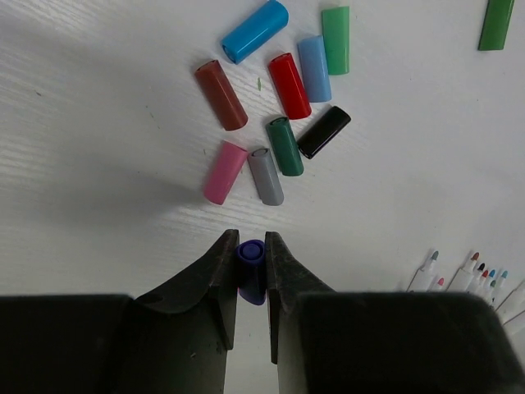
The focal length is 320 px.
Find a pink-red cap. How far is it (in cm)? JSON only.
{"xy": [232, 156], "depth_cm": 15.6}
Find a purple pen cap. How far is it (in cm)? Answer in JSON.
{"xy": [250, 262], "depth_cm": 11.9}
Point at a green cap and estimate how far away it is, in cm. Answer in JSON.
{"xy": [336, 18], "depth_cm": 14.9}
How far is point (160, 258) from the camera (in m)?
0.168
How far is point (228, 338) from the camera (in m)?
0.110
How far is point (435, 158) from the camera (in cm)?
22.4
